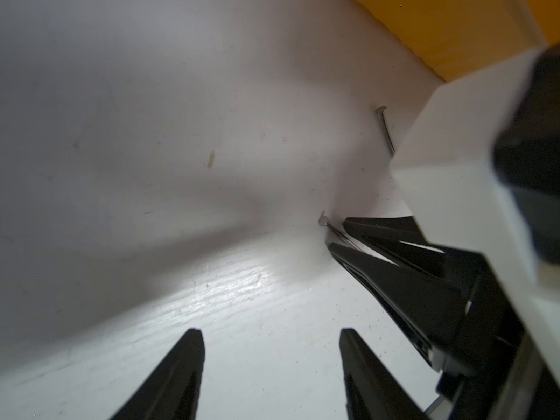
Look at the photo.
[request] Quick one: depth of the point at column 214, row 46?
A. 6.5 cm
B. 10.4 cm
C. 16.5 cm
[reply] B.
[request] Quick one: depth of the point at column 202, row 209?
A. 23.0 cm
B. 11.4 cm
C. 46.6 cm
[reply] B.
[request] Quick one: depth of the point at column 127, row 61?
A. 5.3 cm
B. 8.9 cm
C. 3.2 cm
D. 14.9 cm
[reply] B.
